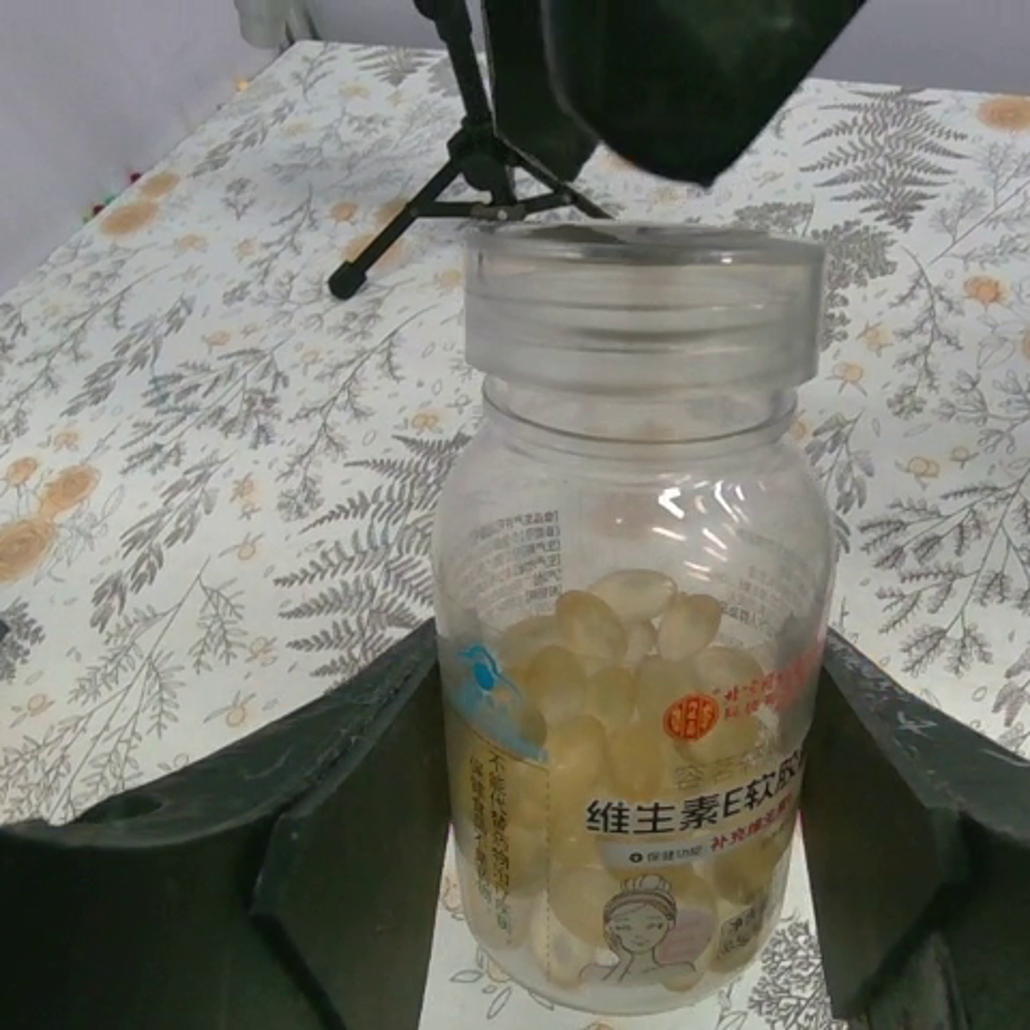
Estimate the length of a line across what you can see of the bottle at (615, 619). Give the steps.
Real size ≈ 4.5 cm
Endpoints: (438, 619), (825, 619)
Size in pixels = 825 - 438 = 387 px
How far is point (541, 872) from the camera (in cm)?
11.3
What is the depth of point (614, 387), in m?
0.089
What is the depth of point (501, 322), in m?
0.091
